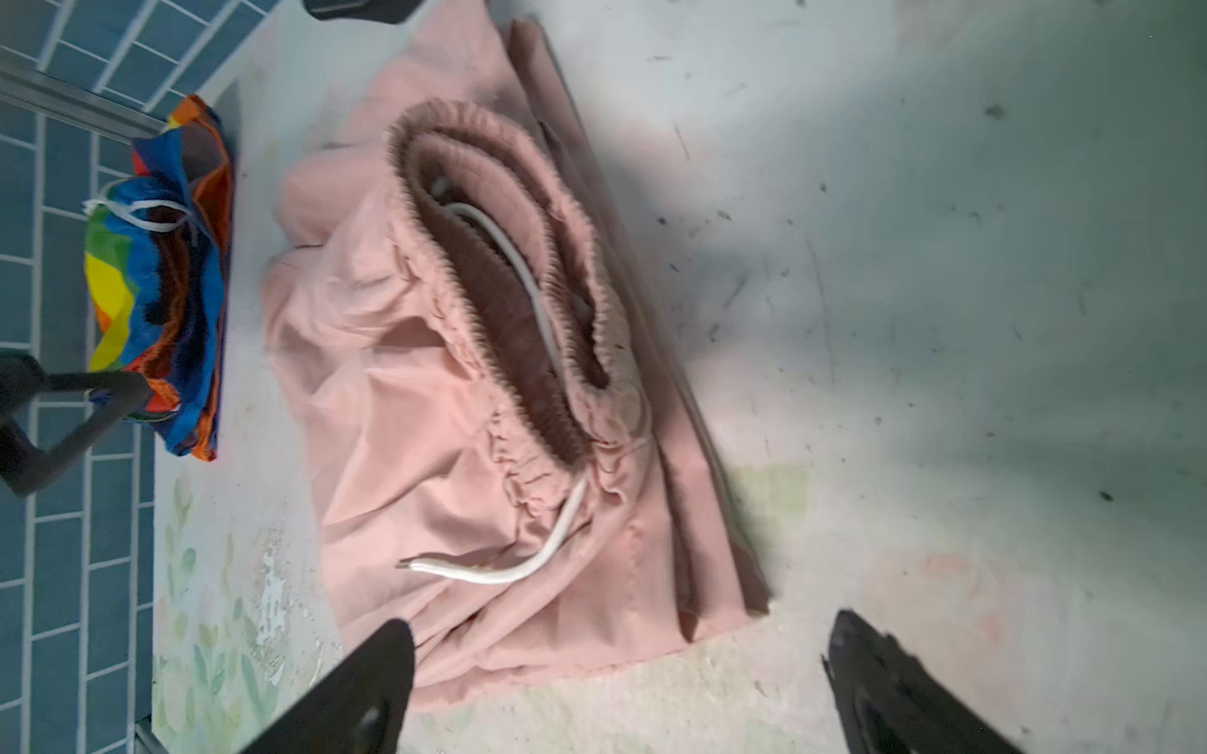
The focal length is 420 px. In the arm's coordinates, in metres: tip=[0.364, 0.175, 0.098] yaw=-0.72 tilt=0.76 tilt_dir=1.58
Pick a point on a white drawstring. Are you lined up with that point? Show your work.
White drawstring: pixel (475, 574)
Going straight down, the gripper lands at: (711, 553)
Error right in the image ≈ -0.086 m
Error up in the image ≈ -0.011 m
Image right, in the arm's axes = (cos(yaw), sin(yaw)) = (cos(-0.72), sin(-0.72)) = (0.752, -0.659)
Image up, in the arm's axes = (-sin(yaw), cos(yaw)) = (0.659, 0.752)
Move = error right * image right + error up * image up = -0.086 * (0.752, -0.659) + (-0.011) * (0.659, 0.752) = (-0.072, 0.048) m
Target = tip + move = (0.364, 0.175) + (-0.072, 0.048) = (0.292, 0.223) m
Length of the move = sqrt((-0.072)^2 + 0.048^2) = 0.087 m
Lined up (within 0.02 m)? 0.087 >= 0.02, so no
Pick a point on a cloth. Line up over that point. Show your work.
Cloth: pixel (450, 438)
Going straight down, the gripper lands at: (711, 553)
Error right in the image ≈ -0.121 m
Error up in the image ≈ 0.038 m
Image right, in the arm's axes = (cos(yaw), sin(yaw)) = (cos(-0.72), sin(-0.72)) = (0.752, -0.659)
Image up, in the arm's axes = (-sin(yaw), cos(yaw)) = (0.659, 0.752)
Move = error right * image right + error up * image up = -0.121 * (0.752, -0.659) + 0.038 * (0.659, 0.752) = (-0.066, 0.108) m
Target = tip + move = (0.364, 0.175) + (-0.066, 0.108) = (0.298, 0.283) m
Length of the move = sqrt((-0.066)^2 + 0.108^2) = 0.127 m
Lined up to begin with (within 0.02 m)? 0.127 >= 0.02, so no
